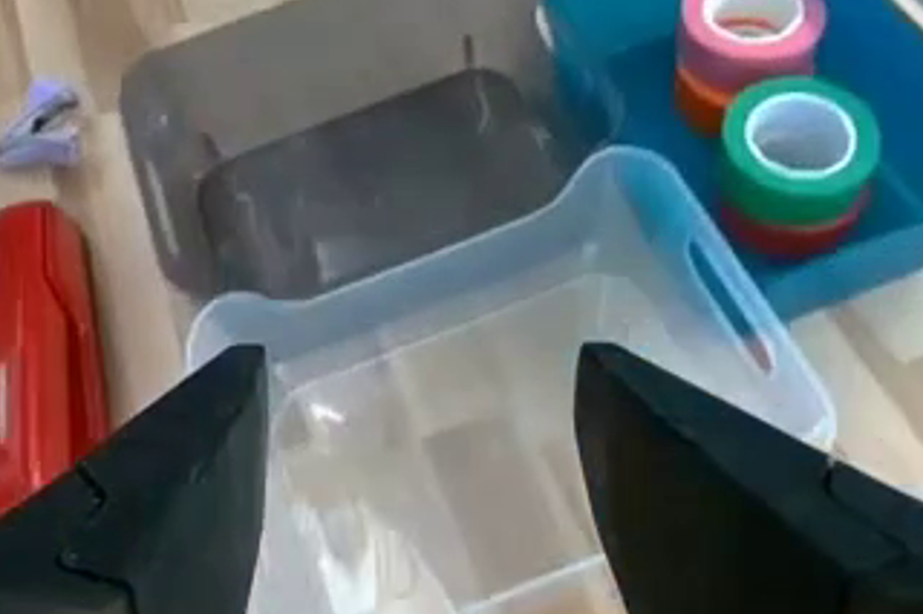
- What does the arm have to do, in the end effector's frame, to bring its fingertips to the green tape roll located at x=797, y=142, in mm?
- right 180 millimetres, down 53 millimetres and forward 285 millimetres
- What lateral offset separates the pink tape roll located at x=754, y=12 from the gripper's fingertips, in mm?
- right 179 millimetres
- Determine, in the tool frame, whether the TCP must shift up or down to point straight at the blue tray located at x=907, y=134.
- down
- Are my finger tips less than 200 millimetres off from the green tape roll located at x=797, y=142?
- no
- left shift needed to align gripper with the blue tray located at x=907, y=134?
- no
